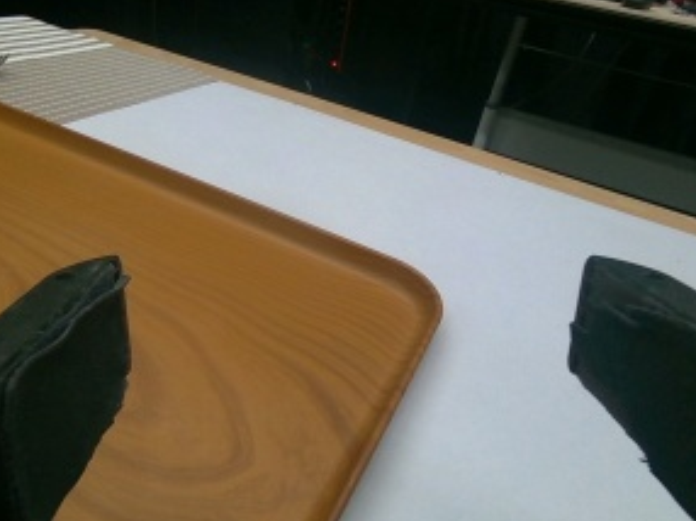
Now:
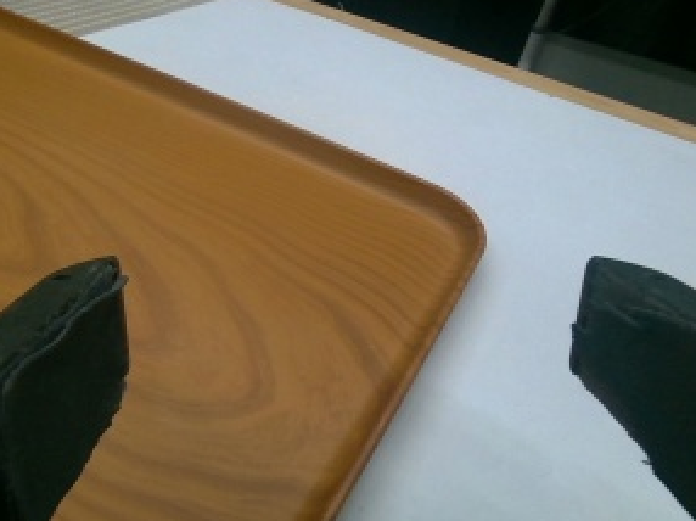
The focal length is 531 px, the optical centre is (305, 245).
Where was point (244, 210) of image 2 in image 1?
[222, 286]
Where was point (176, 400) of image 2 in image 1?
[162, 467]
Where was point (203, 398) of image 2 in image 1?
[187, 464]
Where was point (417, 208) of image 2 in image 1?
[380, 280]
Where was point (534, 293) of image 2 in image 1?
[488, 356]
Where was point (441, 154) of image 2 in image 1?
[401, 229]
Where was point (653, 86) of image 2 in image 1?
[599, 156]
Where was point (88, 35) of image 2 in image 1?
[72, 122]
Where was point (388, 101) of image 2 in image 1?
[352, 180]
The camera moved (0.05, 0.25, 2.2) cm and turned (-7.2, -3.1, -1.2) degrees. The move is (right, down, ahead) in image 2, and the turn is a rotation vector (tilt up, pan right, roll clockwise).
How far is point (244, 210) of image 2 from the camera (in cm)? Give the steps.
In image 1: (222, 286)
Lens distortion: small
Without the rotation = (222, 286) rotated by (7.2, 3.1, 1.2) degrees = (251, 218)
Shift in y = 218 − 210 = 8 px, too small to triangulate
Depth by eye ≈ 23.0 cm
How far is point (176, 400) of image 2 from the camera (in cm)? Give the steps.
In image 1: (162, 467)
Lens distortion: small
Without the rotation = (162, 467) rotated by (7.2, 3.1, 1.2) degrees = (194, 387)
Shift in x = 194 − 176 = 18 px
Pixels from centre = 194 − 305 = -111 px
Depth = (focal length × move right − pixels from centre × move ahead) ÷ shift = (531 × 0.05 − (-111) × 2.2) ÷ 18 = (26.55 − (-244.2)) ÷ 18 = 270.75 ÷ 18 = 15.0 cm
